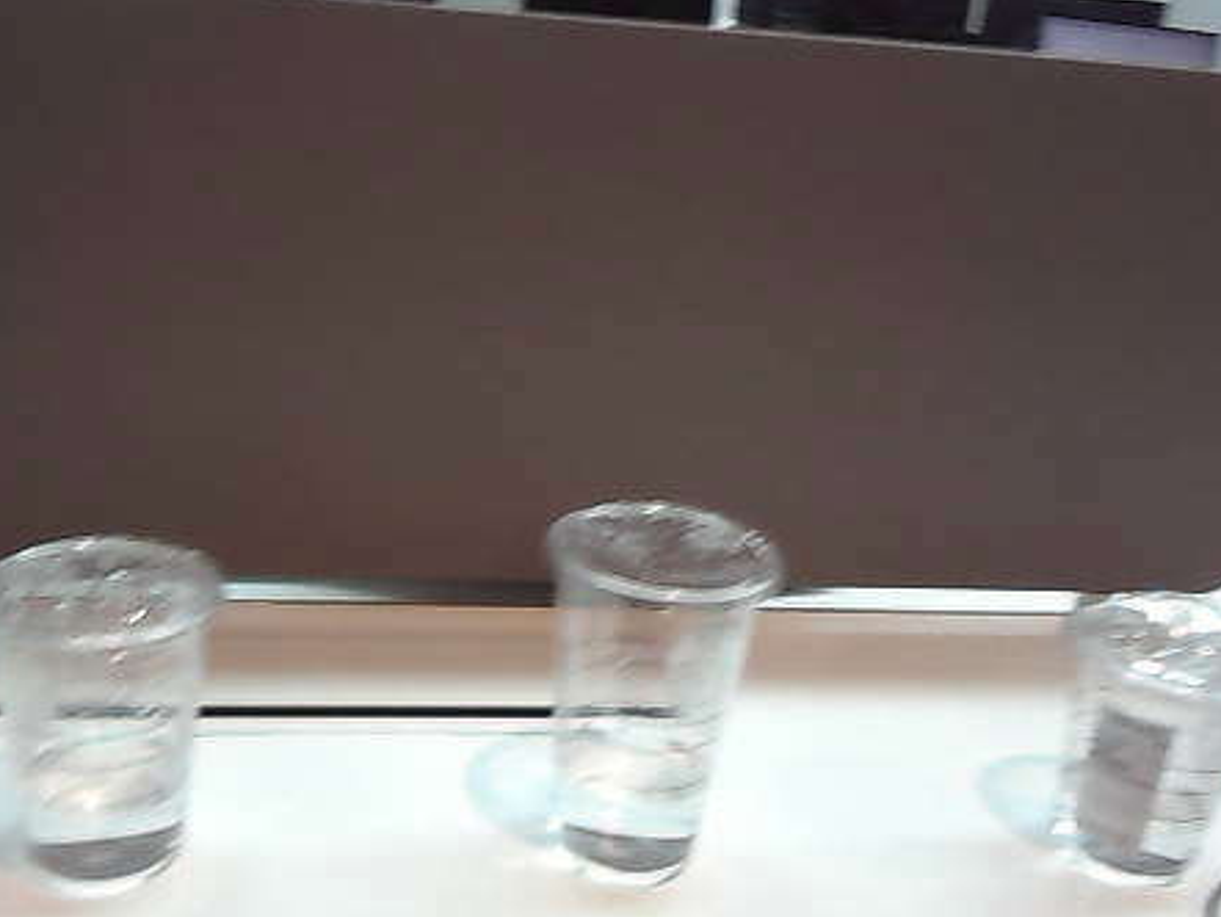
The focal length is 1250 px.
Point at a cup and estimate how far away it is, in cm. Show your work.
Pixel: (92, 622)
Opposite edges: (95, 537), (95, 893)
Span in the image = 893 - 537 = 356 px
Actual span ≈ 14.5 cm
Depth = focal length × actual span / span in the image = 1250 × 14.5 / 356 = 50.9 cm
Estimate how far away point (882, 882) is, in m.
0.56
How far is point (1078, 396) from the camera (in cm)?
76.5
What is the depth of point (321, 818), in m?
0.57
